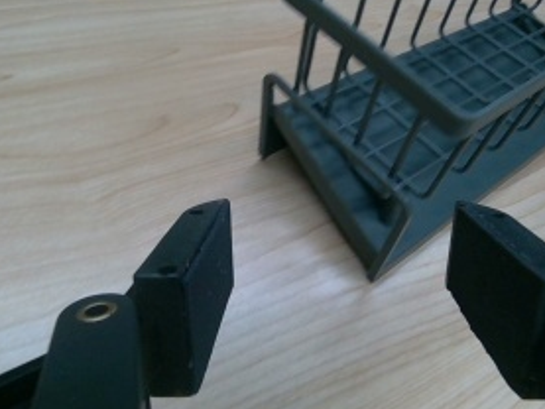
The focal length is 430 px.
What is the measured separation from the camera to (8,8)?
11.62 inches

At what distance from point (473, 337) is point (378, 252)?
0.061 metres

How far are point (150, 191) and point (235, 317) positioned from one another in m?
0.079

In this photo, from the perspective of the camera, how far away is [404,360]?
0.599 ft

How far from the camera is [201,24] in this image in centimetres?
31.0

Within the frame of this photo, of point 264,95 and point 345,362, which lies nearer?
point 345,362

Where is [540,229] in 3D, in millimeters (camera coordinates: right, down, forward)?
(153, 14, 232)

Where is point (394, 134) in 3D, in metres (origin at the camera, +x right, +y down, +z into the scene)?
(0.061, -0.035, 0.211)

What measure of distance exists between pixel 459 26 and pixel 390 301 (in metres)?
0.273

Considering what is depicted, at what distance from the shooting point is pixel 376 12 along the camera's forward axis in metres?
0.349

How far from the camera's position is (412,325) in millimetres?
192

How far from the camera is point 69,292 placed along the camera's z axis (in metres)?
0.187

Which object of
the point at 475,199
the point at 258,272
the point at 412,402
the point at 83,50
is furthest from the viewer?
the point at 83,50

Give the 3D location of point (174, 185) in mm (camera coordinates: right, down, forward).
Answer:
(-50, -10, 225)

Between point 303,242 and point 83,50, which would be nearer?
point 303,242

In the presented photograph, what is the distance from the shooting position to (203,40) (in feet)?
0.985

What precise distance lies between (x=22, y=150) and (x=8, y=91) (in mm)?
48

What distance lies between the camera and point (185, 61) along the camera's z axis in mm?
284

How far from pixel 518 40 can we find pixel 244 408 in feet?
0.899

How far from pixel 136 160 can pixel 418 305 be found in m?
0.162

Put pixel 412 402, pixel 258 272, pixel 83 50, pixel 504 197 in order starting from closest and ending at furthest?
pixel 412 402 < pixel 258 272 < pixel 504 197 < pixel 83 50

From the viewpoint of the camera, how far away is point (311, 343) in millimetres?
184

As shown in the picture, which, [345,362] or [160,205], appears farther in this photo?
[160,205]
